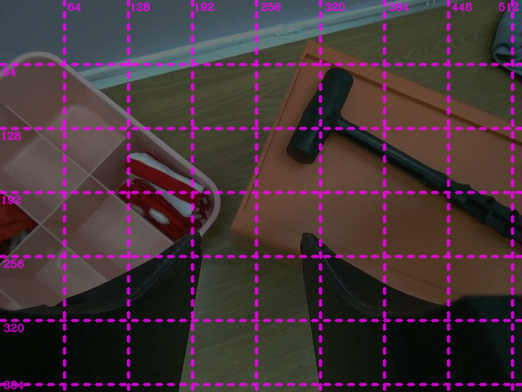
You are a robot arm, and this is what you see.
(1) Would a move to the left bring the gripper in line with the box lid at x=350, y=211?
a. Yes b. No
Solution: b
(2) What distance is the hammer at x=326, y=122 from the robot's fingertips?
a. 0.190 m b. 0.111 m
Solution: b
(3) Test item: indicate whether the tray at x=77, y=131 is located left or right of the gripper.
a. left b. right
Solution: a
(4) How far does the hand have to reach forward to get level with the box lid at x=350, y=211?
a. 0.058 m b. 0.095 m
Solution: a
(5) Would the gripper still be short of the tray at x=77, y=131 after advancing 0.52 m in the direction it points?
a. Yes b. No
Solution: b
